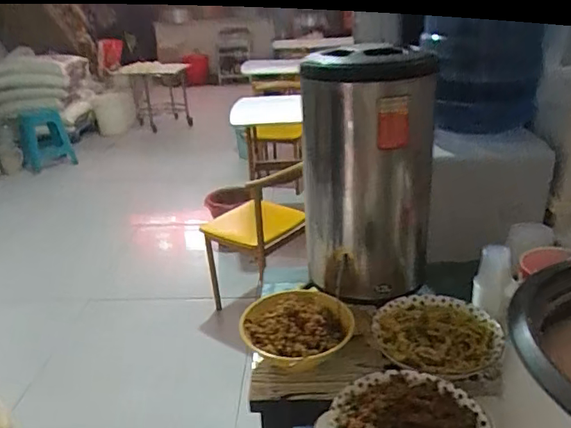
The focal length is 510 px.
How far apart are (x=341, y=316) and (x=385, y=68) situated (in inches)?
15.95

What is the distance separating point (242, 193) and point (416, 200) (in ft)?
6.402

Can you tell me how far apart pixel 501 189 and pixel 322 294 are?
0.458m

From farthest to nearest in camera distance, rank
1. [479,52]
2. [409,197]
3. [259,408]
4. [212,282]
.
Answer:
[212,282], [479,52], [409,197], [259,408]

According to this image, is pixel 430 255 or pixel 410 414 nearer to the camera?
pixel 410 414

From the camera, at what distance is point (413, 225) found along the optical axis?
936mm

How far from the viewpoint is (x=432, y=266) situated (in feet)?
3.596

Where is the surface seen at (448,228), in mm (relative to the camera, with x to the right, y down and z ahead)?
(348, 31, 1087)

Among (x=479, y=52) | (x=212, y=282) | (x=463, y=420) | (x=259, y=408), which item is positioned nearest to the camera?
(x=463, y=420)

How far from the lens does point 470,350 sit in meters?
0.754

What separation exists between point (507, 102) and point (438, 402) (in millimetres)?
856

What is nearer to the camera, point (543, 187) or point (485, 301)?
point (485, 301)

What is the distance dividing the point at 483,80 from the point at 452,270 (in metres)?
0.423

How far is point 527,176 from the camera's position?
1.040 m

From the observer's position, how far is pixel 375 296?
874mm

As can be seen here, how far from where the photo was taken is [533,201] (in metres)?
1.055

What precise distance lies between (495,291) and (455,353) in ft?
0.470

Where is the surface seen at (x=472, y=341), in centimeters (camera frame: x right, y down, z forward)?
(28.2, 19.3, 76.5)

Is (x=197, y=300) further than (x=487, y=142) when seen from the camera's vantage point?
Yes

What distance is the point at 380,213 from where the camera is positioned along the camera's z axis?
36.04 inches

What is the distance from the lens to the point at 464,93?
114.6cm

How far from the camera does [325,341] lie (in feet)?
2.667

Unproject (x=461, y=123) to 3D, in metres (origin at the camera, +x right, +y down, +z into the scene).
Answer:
(0.443, -0.226, 1.278)
